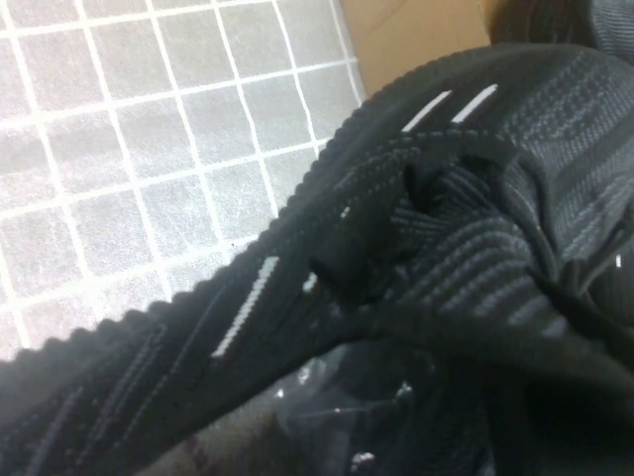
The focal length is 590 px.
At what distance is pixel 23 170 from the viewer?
0.327 meters

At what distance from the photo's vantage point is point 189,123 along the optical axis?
14.22 inches

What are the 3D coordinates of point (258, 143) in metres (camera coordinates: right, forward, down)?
(-0.032, 0.376, -0.064)

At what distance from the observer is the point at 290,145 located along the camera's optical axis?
384 mm

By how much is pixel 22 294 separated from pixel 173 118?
5.13 inches

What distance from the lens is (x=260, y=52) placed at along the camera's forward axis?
1.251 ft

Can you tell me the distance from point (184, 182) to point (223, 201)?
0.026 m

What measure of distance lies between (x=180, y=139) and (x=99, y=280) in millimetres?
95

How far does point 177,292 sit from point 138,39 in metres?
0.151

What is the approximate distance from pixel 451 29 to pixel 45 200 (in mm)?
234

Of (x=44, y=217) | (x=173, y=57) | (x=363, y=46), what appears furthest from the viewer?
(x=363, y=46)

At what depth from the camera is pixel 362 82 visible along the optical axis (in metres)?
0.405

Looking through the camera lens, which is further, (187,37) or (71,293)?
(187,37)

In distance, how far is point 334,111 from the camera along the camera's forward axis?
1.301ft

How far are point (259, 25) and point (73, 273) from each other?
191 millimetres

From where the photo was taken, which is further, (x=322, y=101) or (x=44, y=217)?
(x=322, y=101)

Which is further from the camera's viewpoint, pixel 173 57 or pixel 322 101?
pixel 322 101

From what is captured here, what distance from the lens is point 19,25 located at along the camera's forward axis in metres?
0.333

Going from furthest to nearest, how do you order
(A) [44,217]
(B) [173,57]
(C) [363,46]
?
(C) [363,46] → (B) [173,57] → (A) [44,217]

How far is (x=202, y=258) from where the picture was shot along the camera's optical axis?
357mm

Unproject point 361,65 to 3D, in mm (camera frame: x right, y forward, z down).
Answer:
(35, 400, -120)

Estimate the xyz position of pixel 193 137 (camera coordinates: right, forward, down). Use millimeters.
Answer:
(-70, 361, -65)

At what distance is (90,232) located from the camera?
0.336 meters
